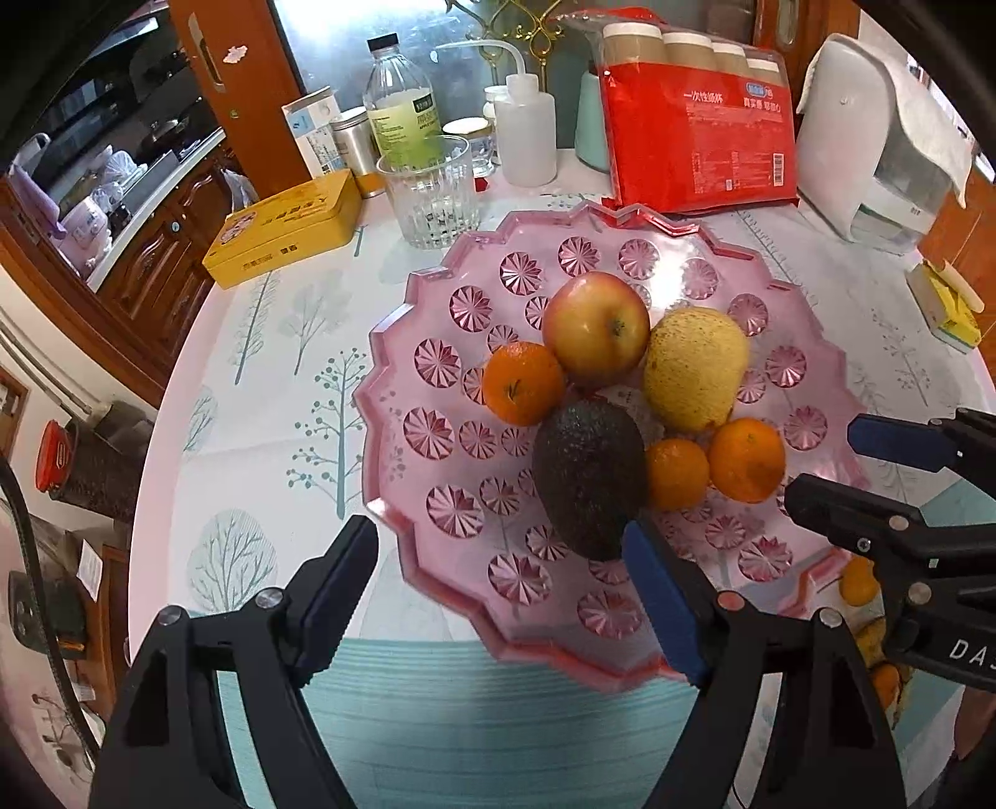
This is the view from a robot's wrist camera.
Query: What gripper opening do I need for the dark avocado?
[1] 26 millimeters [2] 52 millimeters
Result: 2
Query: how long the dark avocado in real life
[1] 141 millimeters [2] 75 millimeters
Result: 2
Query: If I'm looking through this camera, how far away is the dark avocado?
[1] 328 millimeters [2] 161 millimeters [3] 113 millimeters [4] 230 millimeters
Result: 2
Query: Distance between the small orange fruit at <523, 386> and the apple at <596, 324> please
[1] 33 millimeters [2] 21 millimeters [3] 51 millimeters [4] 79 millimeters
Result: 3
